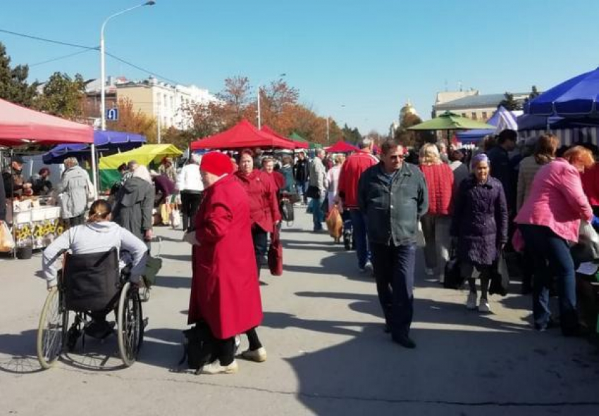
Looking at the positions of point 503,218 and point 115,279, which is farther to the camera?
point 503,218

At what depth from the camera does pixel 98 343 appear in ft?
17.8

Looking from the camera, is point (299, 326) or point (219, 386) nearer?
point (219, 386)

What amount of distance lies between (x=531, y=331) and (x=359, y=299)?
2039 mm

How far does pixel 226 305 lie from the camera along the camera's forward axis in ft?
14.5

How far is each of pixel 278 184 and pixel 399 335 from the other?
4217 mm

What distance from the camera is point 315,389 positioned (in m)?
4.30

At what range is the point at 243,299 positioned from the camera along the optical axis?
4.52m

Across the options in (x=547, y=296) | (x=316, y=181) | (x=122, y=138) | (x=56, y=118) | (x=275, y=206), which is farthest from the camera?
(x=122, y=138)

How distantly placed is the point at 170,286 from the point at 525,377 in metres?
4.89

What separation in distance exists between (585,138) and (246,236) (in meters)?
10.1

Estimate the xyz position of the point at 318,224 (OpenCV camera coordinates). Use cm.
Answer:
(43, 37, 1349)

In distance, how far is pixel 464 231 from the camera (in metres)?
6.06

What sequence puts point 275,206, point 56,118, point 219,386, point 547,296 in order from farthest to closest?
point 56,118
point 275,206
point 547,296
point 219,386

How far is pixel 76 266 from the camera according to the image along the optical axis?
15.2ft

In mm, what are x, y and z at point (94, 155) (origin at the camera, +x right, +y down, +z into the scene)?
(-5377, -1388, 15422)

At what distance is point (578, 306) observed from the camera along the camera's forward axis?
216 inches

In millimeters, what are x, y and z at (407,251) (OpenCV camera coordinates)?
(955, 386, 5184)

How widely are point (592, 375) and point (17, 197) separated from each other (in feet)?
37.5

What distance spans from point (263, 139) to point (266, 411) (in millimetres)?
10225

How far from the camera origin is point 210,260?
4.44 m

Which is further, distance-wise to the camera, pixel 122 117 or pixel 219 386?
pixel 122 117

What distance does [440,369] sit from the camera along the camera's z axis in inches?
182
